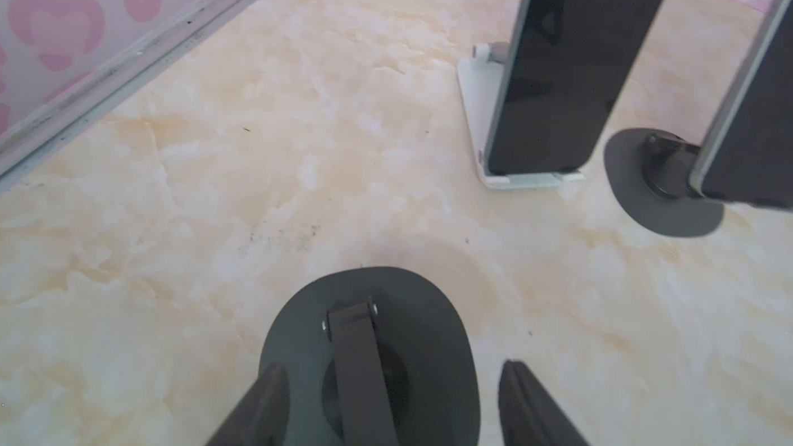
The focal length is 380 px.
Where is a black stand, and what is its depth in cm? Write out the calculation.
Position in the image: (648, 156)
Edge pixels: (638, 128), (683, 236)
Apparent span = sqrt((683 - 638)^2 + (236 - 128)^2) = 117 px
True span: about 8.0 cm
Distance = focal length * true span / apparent span = 380 * 8.0 / 117 = 26.0 cm
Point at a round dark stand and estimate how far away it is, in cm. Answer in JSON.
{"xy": [367, 333], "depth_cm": 12.9}
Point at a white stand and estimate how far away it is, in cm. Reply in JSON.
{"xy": [479, 69], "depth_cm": 29.6}
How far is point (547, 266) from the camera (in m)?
0.237
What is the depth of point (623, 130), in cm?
29.0
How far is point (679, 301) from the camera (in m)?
0.233
